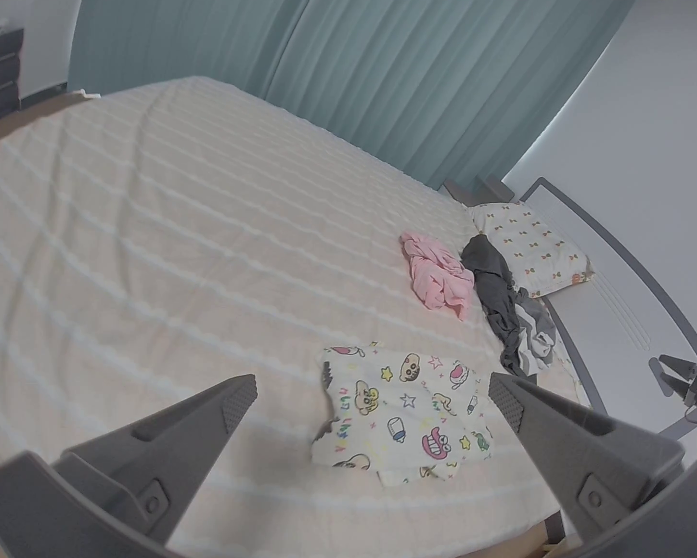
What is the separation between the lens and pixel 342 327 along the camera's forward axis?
1.373ft

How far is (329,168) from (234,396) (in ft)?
2.812

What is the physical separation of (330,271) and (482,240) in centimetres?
55.7

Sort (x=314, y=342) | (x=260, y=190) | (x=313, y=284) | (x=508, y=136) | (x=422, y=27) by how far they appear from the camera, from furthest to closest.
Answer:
(x=508, y=136)
(x=422, y=27)
(x=260, y=190)
(x=313, y=284)
(x=314, y=342)

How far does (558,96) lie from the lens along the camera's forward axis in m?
1.063

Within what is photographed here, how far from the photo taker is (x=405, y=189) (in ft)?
3.526

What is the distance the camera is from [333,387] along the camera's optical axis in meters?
0.300

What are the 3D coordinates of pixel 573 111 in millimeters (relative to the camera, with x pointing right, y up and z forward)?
(1460, 1073, 1017)

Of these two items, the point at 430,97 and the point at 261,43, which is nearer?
the point at 261,43

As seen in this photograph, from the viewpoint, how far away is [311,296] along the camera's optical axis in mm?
432

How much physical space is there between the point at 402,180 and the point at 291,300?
97.4 cm

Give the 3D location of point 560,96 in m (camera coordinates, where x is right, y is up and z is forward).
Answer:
(1.432, 1.228, 1.058)

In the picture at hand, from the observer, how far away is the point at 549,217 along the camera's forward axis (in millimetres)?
1095

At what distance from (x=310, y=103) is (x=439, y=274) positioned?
1.295m

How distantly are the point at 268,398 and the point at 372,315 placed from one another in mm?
243

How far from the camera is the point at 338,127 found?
4.391ft

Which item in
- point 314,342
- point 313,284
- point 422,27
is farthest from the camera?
point 422,27

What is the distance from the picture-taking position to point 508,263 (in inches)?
37.05

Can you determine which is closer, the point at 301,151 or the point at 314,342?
the point at 314,342

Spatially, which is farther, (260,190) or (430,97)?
(430,97)

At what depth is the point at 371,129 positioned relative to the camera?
134.5 centimetres

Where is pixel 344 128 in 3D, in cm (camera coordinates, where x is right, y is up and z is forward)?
(-3.5, 89.7, 134.1)

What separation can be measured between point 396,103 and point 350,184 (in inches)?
32.99
